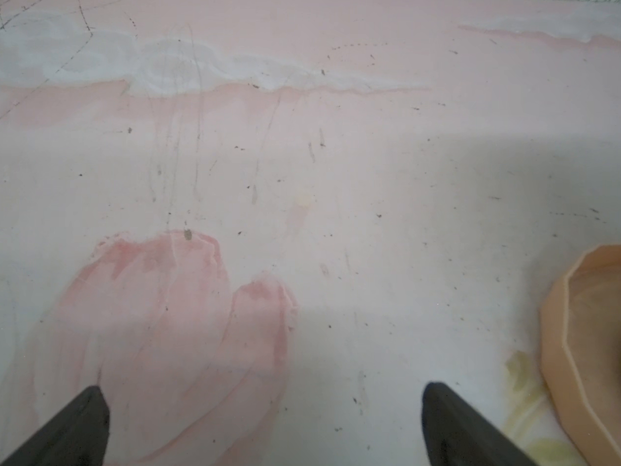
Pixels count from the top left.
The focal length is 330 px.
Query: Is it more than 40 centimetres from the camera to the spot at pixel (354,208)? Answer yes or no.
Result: no
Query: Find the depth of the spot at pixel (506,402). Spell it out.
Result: sixteen centimetres
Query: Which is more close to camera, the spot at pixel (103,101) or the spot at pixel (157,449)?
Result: the spot at pixel (157,449)
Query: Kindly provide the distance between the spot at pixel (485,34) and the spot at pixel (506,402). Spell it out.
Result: thirty-one centimetres
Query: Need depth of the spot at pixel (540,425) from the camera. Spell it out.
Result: sixteen centimetres
